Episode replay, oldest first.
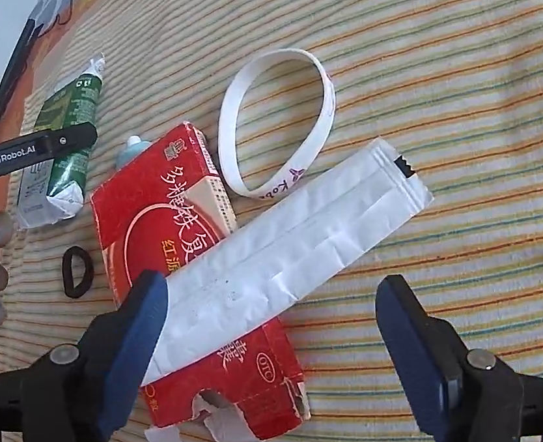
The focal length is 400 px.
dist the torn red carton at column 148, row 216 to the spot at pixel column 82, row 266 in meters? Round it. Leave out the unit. 0.11
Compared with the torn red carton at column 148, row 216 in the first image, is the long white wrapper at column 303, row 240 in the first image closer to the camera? Yes.
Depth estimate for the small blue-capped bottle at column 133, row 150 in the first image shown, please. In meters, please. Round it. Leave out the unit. 0.22
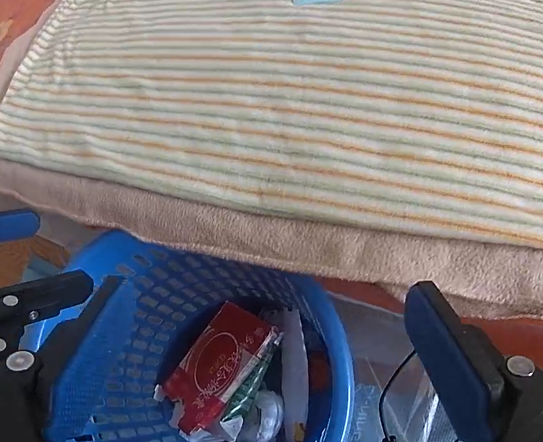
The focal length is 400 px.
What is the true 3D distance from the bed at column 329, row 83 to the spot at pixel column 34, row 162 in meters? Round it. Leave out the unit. 0.23
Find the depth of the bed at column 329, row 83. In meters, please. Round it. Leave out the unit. 0.23
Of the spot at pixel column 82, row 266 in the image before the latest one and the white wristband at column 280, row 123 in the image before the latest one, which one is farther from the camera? spot at pixel column 82, row 266 in the image before the latest one
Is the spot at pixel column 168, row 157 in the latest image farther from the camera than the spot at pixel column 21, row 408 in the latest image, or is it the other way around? spot at pixel column 168, row 157 in the latest image
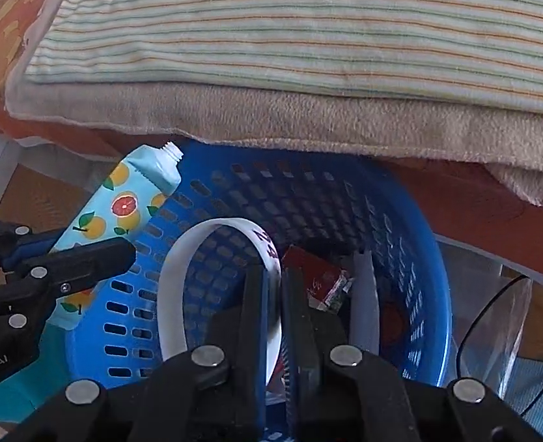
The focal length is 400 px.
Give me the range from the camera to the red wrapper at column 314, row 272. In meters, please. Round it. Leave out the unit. 0.40
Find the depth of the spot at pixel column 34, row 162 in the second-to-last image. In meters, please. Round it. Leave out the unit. 0.27
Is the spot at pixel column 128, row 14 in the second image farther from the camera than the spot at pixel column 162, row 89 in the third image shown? Yes.
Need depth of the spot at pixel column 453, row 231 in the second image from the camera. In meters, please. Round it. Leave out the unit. 0.18
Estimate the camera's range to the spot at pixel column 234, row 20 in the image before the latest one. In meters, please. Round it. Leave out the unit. 0.27
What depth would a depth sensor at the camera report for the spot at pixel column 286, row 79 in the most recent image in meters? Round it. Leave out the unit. 0.18
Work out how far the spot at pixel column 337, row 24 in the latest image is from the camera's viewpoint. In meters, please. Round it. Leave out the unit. 0.19
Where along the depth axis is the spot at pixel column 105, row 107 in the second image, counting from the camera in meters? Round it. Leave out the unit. 0.27
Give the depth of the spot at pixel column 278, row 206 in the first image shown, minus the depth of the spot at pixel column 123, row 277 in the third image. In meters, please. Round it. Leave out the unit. -0.15
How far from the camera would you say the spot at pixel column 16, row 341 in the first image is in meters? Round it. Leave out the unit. 0.31
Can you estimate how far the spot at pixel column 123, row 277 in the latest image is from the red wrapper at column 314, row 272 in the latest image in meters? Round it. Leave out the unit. 0.19
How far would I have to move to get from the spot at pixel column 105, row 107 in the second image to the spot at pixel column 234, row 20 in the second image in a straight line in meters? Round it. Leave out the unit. 0.12
